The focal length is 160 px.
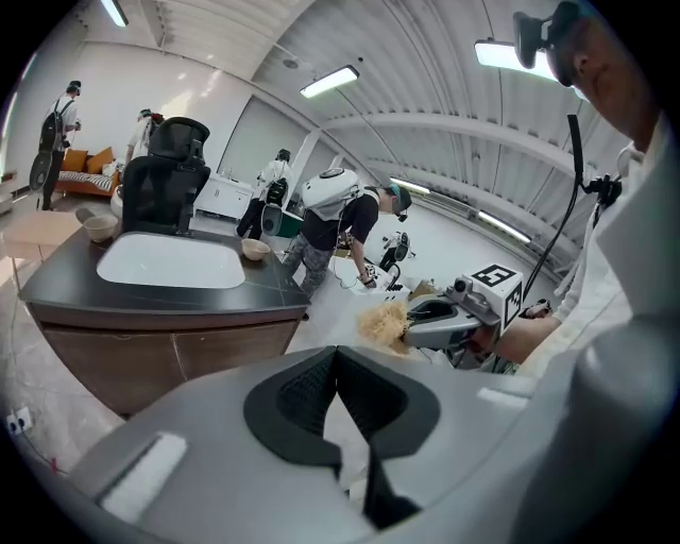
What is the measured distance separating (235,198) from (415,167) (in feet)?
12.847

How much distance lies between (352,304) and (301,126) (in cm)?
410.5

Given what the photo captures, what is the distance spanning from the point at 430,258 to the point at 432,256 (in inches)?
3.20

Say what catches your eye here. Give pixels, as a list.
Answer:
- black office chair (170,174)

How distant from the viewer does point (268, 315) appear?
0.429m

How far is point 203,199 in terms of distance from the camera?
88.98 inches

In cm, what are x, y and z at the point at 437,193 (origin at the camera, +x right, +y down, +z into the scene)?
(252.1, -186.4, 339.9)

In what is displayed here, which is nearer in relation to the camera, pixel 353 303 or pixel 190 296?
pixel 190 296

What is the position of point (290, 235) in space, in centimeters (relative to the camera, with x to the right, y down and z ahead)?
(-109.2, -81.0, 377.0)

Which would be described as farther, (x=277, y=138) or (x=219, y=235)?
(x=277, y=138)

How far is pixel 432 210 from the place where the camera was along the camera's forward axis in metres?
3.983

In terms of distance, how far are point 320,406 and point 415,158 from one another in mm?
3991

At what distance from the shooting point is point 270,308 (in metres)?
0.421

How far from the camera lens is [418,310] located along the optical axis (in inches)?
7.87

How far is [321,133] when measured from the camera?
3.195 meters

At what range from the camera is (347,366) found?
90 mm

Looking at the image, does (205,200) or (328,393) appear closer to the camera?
(328,393)

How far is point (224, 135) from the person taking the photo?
2175 millimetres
